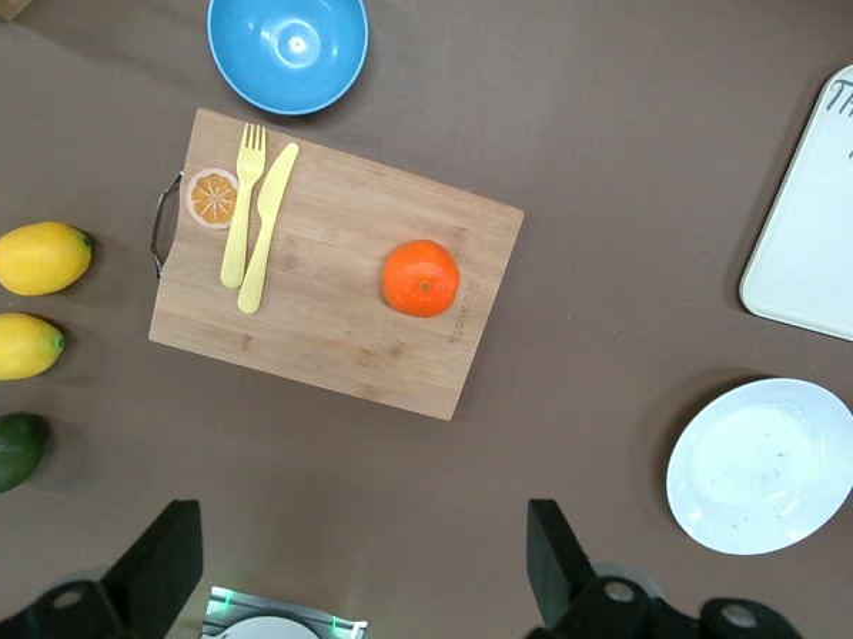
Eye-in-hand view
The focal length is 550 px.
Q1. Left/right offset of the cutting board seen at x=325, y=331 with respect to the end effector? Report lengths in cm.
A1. left: 6.8 centimetres

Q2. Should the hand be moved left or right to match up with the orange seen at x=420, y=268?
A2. right

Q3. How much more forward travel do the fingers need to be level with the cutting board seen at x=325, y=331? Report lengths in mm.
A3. 411 millimetres

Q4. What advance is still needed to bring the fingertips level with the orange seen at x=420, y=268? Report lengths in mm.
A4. 342 millimetres

